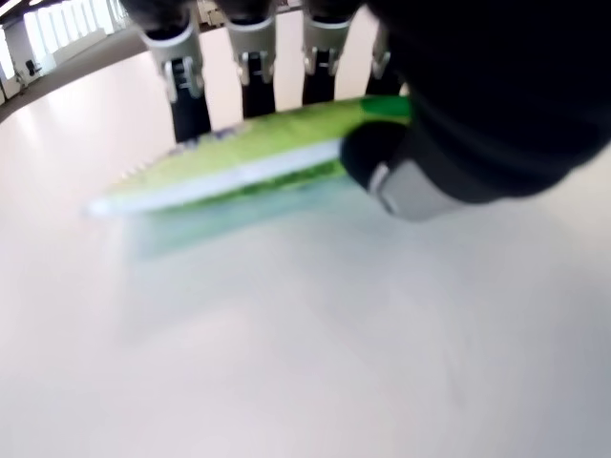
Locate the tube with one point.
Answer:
(249,161)

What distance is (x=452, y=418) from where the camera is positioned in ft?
0.255
